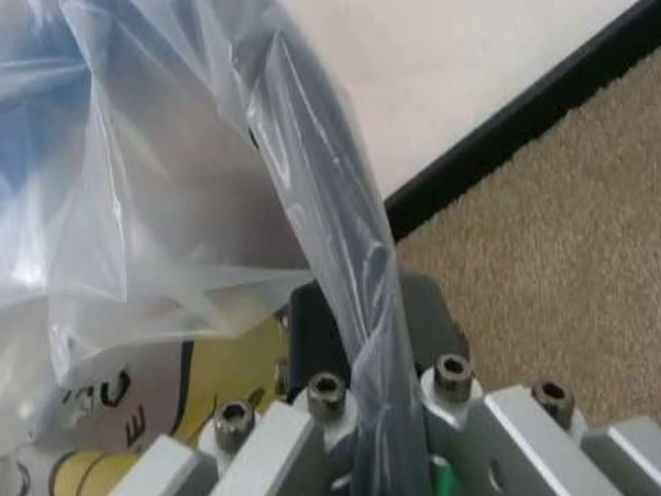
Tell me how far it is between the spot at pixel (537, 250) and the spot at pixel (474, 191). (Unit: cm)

About 9 cm.

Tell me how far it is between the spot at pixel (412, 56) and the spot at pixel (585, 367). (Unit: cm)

About 25 cm.

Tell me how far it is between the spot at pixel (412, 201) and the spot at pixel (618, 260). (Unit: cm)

About 19 cm.

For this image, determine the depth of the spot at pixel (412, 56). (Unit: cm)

It's 43 cm away.

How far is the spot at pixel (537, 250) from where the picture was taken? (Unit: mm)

I'd estimate 452 mm.

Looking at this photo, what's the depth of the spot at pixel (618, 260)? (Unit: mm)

The spot at pixel (618, 260) sits about 410 mm away.

